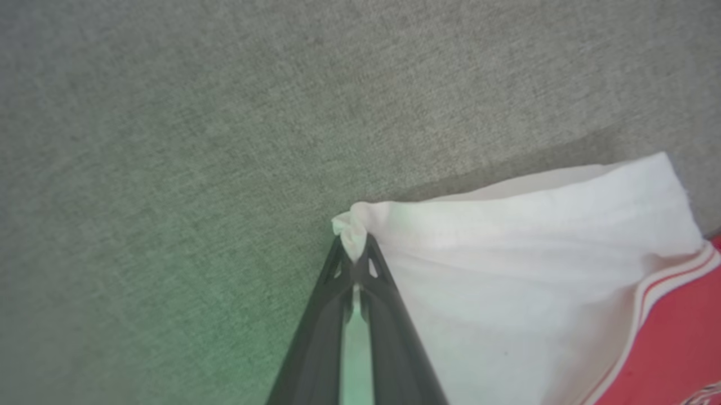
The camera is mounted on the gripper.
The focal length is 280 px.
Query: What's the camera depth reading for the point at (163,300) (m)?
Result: 0.095 m
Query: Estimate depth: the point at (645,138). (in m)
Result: 0.103 m
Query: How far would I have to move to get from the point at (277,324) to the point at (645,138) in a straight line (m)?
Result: 0.158 m
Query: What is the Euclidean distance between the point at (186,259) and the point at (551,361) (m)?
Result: 0.145 m
